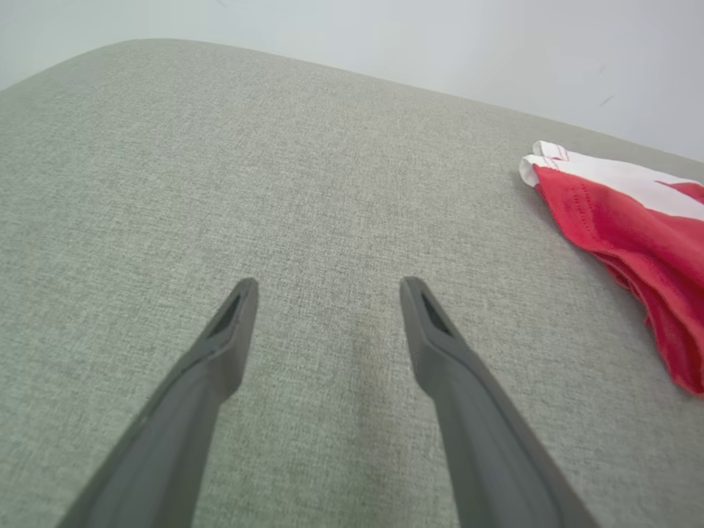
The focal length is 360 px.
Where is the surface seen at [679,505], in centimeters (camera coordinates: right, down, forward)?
(11.1, 8.2, 12.3)

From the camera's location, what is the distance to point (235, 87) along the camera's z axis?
256mm

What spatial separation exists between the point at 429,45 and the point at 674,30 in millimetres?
302

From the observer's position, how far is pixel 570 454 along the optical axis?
0.126 meters

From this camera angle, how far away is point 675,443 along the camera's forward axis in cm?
13.5

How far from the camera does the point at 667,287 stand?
0.160 metres

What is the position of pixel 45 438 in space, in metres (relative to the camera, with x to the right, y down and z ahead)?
(-0.092, 0.053, 0.098)

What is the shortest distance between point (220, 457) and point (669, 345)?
0.180m

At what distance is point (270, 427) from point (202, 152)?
14.8cm

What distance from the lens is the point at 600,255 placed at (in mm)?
184

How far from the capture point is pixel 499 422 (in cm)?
6.5

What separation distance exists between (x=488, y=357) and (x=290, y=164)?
0.136 metres

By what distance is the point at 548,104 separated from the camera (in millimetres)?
518

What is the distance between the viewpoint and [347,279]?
152mm

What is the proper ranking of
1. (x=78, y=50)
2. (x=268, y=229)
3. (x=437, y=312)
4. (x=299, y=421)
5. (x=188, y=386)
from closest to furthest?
(x=188, y=386)
(x=437, y=312)
(x=299, y=421)
(x=268, y=229)
(x=78, y=50)

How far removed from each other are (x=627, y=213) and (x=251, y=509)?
0.202m

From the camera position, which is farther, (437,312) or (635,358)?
(635,358)

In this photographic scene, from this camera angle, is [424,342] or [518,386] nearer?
[424,342]

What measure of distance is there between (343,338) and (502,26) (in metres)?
0.503

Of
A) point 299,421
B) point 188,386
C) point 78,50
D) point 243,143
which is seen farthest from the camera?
point 78,50

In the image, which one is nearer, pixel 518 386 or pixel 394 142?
pixel 518 386

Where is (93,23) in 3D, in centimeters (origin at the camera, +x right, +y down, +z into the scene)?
(-38.5, -36.1, 47.9)

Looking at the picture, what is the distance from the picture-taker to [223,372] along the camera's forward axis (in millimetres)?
78
